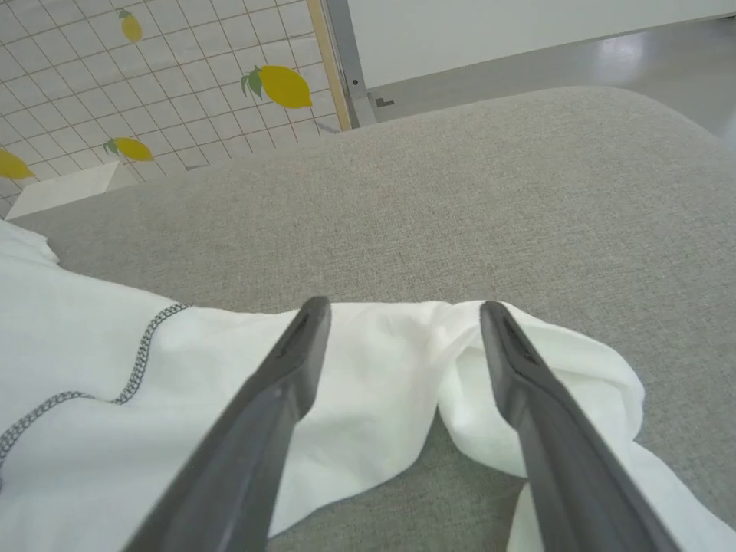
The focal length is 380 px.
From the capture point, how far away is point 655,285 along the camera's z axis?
17.9 cm

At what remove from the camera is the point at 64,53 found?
2.035ft

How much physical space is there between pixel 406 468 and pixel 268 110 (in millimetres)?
738

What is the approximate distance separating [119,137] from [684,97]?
120.0 cm

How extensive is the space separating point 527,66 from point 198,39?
799mm

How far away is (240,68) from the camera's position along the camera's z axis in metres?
0.672

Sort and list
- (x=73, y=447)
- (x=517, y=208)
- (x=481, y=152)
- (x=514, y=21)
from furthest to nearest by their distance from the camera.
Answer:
1. (x=514, y=21)
2. (x=481, y=152)
3. (x=517, y=208)
4. (x=73, y=447)

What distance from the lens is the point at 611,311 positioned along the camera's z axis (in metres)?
0.173

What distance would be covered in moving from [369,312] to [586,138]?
0.209 meters

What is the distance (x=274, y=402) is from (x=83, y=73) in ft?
2.702

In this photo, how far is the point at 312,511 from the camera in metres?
0.146

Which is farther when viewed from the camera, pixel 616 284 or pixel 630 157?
pixel 630 157

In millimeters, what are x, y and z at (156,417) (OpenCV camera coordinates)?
(-89, 60, 164)

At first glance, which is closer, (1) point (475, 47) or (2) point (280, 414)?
(2) point (280, 414)

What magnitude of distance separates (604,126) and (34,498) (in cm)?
38.6

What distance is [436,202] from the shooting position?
228mm

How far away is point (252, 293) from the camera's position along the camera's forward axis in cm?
20.5

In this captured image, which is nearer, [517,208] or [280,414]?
[280,414]

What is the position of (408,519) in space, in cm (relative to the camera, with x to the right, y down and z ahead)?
(1.5, 9.1, 13.9)

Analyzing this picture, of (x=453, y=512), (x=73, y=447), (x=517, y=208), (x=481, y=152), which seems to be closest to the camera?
(x=453, y=512)

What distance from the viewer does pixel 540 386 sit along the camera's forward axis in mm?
76

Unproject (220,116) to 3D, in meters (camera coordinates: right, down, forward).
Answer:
(-0.280, -0.305, 0.734)

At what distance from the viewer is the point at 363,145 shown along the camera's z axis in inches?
11.14
